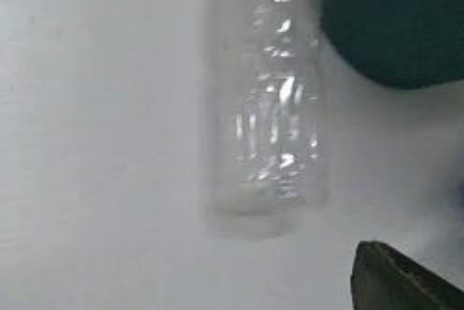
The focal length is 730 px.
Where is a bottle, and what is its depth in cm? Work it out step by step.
Pixel: (271, 142)
Edge pixels: (220, 49), (317, 49)
Size in pixels = 317 − 220 = 97 px
Actual size ≈ 6.8 cm
Distance from the camera = focal length × actual size / size in pixels = 730 × 6.8 / 97 = 51.2 cm
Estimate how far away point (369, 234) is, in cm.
52.3
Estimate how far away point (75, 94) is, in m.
0.437
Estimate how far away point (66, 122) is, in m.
0.433
